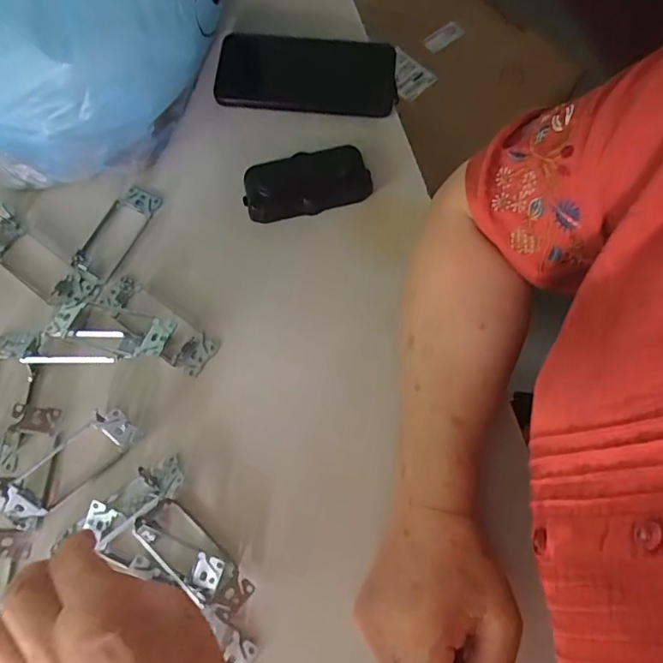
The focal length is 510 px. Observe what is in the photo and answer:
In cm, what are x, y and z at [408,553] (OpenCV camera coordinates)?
(4.8, 13.9, 31.6)

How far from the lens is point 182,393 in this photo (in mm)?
395

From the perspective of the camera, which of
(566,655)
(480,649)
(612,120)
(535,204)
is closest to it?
(566,655)

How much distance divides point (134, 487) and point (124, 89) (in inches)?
12.02

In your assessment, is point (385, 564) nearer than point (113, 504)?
Yes

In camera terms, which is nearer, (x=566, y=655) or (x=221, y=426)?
(x=566, y=655)

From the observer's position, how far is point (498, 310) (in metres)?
0.353

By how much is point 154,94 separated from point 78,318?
7.52 inches

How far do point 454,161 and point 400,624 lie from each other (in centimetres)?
103.7

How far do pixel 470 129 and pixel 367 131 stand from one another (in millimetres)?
640

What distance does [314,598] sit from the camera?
35.6 cm

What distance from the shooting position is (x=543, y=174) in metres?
0.304

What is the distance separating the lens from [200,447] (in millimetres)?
381

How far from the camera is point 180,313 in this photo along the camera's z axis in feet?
1.373

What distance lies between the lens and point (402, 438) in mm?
357

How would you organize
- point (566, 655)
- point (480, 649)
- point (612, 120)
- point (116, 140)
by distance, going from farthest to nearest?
point (116, 140), point (480, 649), point (612, 120), point (566, 655)

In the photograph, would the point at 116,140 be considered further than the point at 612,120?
Yes

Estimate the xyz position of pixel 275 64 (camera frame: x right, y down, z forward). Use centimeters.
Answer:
(-5.8, -27.5, 52.3)

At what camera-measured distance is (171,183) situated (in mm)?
455

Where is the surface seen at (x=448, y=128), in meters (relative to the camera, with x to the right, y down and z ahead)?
(0.235, -0.409, 1.021)

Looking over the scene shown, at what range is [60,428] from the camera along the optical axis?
1.286ft

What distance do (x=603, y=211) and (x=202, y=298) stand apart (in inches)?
11.66

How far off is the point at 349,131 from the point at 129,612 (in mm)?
407
